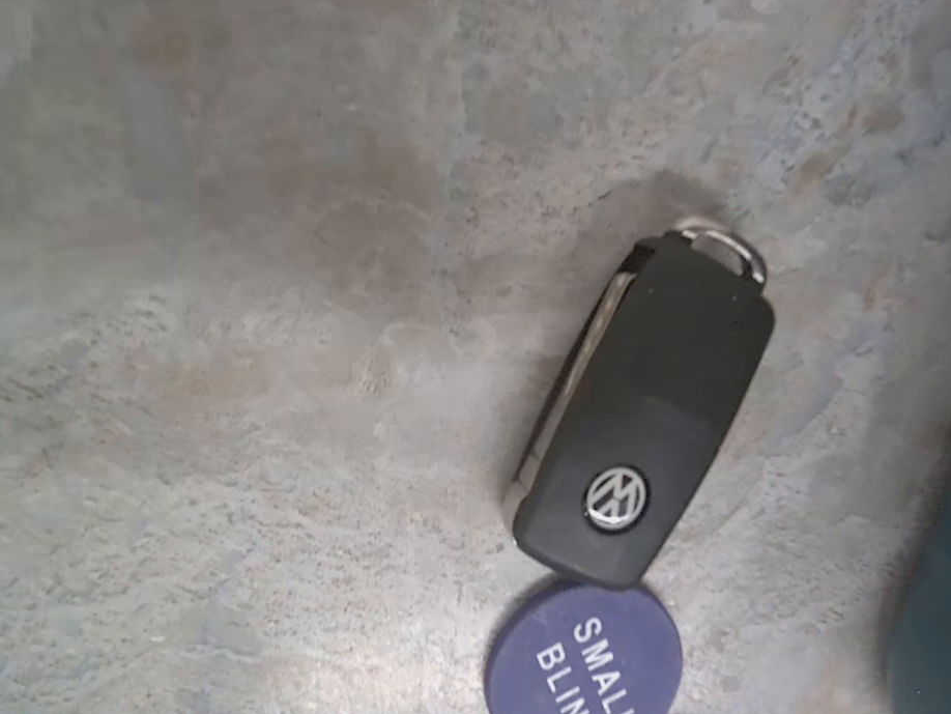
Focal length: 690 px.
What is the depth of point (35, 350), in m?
0.120
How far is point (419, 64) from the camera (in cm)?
12.0
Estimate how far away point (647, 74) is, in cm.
12.8
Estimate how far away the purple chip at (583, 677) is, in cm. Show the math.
Real span ≈ 4.7 cm
Endpoints: (485, 672), (679, 683)
Span in the image = sqrt((679 - 485)^2 + (683 - 672)^2) = 194 px
Distance from the camera = focal length * real span / span in the image = 690 * 4.7 / 194 = 16.7 cm
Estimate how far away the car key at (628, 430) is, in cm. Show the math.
Real span ≈ 7.1 cm
Endpoints: (554, 570), (733, 234)
Span in the image = sqrt((733 - 554)^2 + (570 - 234)^2) = 381 px
Distance from the camera = focal length * real span / span in the image = 690 * 7.1 / 381 = 12.9 cm
